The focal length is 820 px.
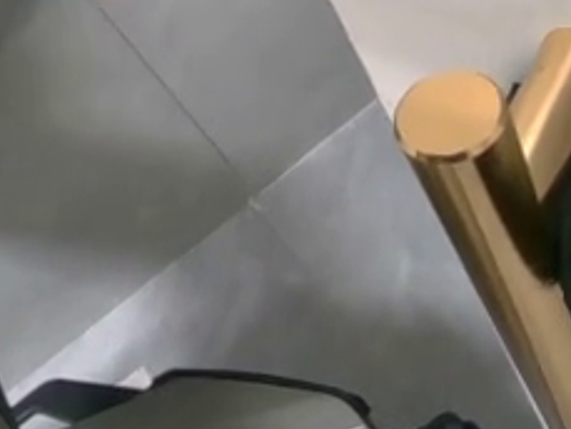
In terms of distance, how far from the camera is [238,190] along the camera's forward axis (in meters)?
0.897

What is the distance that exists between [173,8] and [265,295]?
0.349 m

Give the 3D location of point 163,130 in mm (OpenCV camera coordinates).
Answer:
(-122, -81, 785)

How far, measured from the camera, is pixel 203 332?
3.018 ft

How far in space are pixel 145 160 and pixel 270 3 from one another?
20.0 centimetres

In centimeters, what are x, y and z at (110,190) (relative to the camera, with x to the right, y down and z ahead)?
(-18.0, -2.3, 81.2)

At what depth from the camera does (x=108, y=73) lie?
2.320 feet

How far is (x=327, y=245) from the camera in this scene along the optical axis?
35.28 inches

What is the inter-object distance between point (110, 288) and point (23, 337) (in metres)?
0.118

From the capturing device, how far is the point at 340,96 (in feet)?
2.829

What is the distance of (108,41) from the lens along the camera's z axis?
2.237 ft

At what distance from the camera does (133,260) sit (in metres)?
0.904

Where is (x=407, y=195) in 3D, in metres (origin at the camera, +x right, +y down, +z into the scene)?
(0.122, -0.021, 0.891)

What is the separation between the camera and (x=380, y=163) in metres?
0.914

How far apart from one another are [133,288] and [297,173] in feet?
0.762

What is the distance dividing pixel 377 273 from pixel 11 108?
0.406 meters

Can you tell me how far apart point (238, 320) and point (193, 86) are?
0.918 ft

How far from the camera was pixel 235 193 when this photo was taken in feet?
2.949
